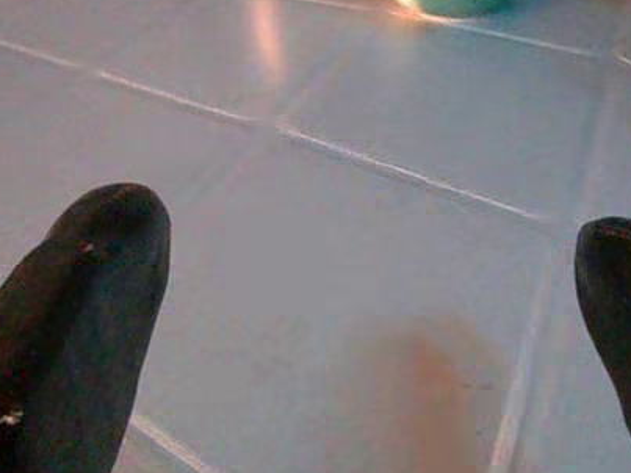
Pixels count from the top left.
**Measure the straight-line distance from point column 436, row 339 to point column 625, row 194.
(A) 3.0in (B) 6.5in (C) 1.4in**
A

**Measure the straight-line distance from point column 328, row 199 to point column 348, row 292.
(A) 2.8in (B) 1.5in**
B

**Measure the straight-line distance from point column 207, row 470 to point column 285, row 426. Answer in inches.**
0.7in

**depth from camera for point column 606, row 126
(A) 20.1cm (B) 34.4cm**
A

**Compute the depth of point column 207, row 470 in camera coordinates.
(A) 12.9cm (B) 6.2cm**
A

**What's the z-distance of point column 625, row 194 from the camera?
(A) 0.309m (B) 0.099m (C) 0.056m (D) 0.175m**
D

